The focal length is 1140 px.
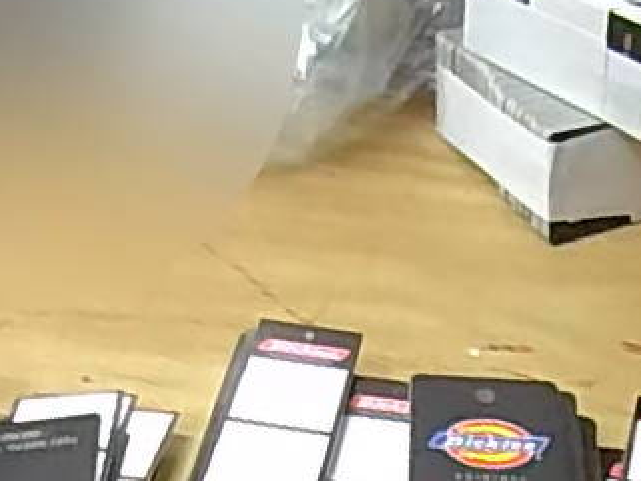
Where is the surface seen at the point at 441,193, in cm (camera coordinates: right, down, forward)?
(5.7, -2.2, 53.2)

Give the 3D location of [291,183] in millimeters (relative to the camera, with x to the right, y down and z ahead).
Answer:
(-13, -27, 530)

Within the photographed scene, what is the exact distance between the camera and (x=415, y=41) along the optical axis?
0.56m

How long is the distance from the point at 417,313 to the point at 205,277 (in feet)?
0.29

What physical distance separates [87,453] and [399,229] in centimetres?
18.8

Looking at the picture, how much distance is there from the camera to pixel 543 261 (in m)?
0.49

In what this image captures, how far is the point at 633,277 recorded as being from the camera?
18.85 inches

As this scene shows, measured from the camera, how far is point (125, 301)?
46.6 centimetres

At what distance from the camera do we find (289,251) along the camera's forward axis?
486 millimetres

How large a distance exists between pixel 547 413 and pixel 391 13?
0.817 feet

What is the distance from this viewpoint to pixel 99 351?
440 millimetres

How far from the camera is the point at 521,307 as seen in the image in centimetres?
46.3

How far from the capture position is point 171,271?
47.5 centimetres

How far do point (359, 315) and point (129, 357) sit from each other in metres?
0.09

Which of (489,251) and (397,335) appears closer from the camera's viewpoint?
(397,335)

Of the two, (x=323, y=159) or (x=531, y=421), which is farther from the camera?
(x=323, y=159)

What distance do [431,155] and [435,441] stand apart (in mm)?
225

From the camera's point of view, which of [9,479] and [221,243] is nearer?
[9,479]

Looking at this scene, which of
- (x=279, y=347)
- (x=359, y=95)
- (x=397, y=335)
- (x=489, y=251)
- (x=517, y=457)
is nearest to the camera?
(x=517, y=457)

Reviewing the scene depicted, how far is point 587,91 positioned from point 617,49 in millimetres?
26

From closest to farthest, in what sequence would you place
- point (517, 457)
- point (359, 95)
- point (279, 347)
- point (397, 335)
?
point (517, 457) < point (279, 347) < point (397, 335) < point (359, 95)

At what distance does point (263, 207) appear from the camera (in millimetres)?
510

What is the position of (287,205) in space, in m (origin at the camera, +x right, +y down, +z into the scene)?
(-0.015, -0.016, 0.514)
